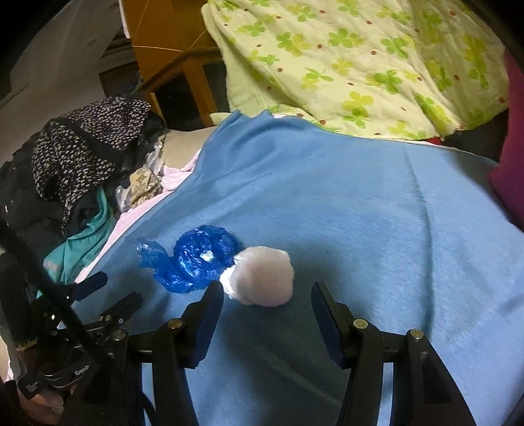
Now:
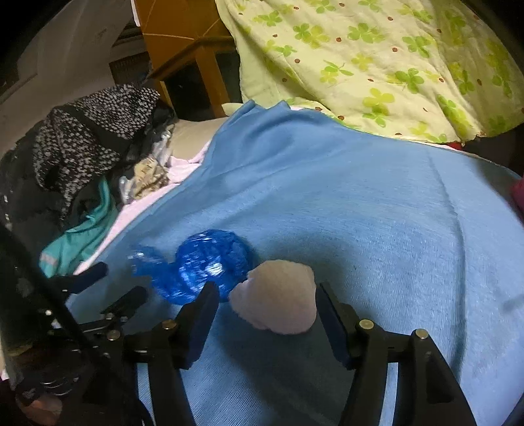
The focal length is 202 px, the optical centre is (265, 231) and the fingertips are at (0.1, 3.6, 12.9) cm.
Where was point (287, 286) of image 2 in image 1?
[268, 268]
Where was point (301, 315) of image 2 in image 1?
[281, 291]
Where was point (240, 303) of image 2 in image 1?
[229, 285]
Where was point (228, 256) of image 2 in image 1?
[217, 244]
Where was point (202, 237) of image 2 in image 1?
[196, 231]
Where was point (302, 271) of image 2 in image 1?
[277, 253]
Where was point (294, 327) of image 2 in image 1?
[275, 301]
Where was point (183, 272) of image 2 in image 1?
[181, 260]
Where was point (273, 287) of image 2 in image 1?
[256, 269]
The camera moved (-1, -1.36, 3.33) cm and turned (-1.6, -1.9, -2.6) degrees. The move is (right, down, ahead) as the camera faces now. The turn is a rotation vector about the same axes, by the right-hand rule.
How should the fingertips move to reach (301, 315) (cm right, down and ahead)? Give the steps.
In image 1: (281, 291)
Lens distortion: too large to triangulate
Depth by eye ≈ 12.6 cm
Right of the camera ≈ 2.5 cm
Down from the camera ≈ 5.7 cm
Offset = (right, down, depth) - fingertips = (2.5, 5.7, 12.6) - (0.1, 3.6, 12.9) = (2.4, 2.1, -0.3) cm
Between the fingers? no
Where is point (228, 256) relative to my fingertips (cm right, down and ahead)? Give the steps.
In image 1: (217, 244)
Lens distortion: small
With the camera's turn undone = (217, 244) rotated by (1.6, 1.9, 2.6) degrees = (224, 236)
Shift in y = 236 - 256 = -20 px
Pixels from centre = 236 - 231 = 5 px
Depth = (focal length · move down - pixels from centre · move ahead) / shift = (202 · (-1.36) - 5 · 3.33) / (-20) = (-274.72 - 16.65) / (-20) = -291.37 / (-20) = 14.6 cm
Right of the camera = (x - centre x) · depth / focal length = (228 - 265) · 14.6 / 202 = -2.7 cm
Down from the camera = (y - centre y) · depth / focal length = (256 - 231) · 14.6 / 202 = 1.8 cm
Offset = (right, down, depth) - fingertips = (-2.7, 1.8, 14.6) - (0.1, 3.6, 12.9) = (-2.8, -1.8, 1.7) cm
Between the fingers? no
